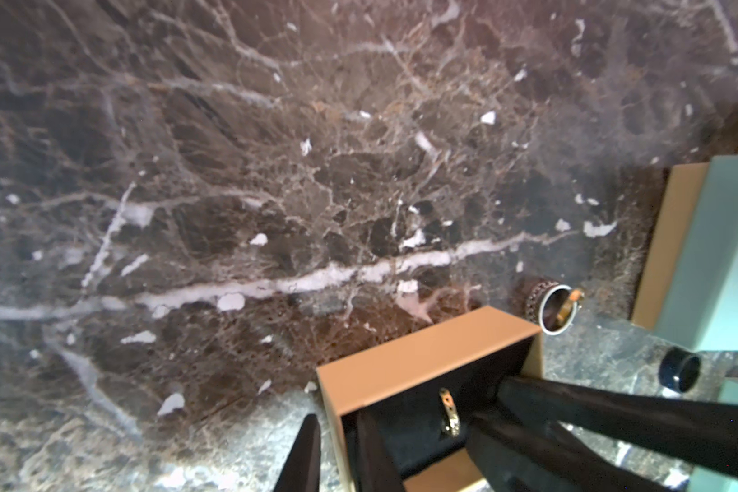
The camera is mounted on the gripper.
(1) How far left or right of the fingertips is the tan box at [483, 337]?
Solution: 5.1 cm right
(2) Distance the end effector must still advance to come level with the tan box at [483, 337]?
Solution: ~2.0 cm
